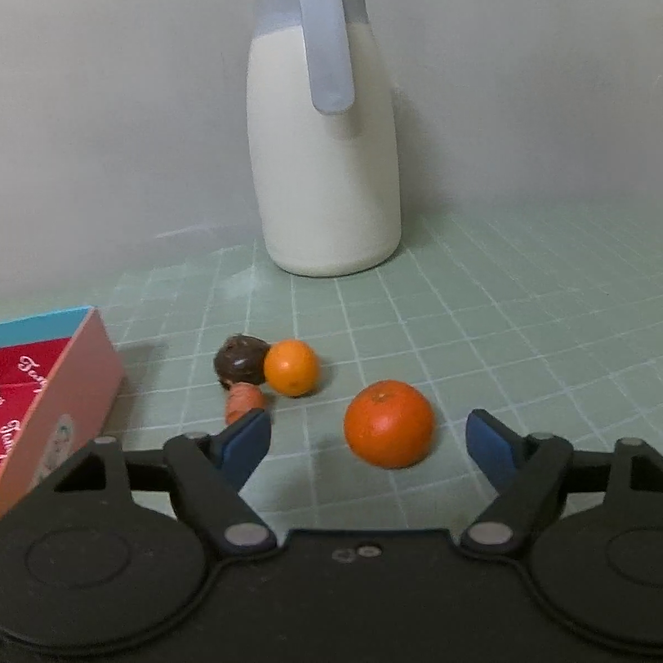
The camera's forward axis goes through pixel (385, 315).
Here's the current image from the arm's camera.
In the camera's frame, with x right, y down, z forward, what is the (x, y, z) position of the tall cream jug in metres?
(-0.034, -0.136, 0.274)
